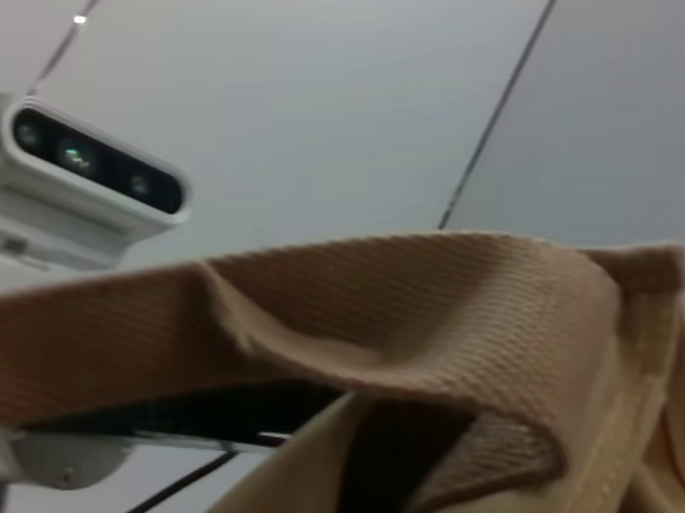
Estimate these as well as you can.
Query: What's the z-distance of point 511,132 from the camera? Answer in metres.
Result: About 0.948 metres.
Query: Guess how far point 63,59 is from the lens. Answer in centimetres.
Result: Its depth is about 74.3 centimetres.
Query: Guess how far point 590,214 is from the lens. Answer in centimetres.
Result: Somewhere near 80.2 centimetres.
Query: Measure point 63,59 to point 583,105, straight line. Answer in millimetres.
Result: About 475 millimetres apart.
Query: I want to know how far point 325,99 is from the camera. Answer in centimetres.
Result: Somewhere near 87.0 centimetres.
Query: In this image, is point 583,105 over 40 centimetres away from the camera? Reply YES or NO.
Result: YES.
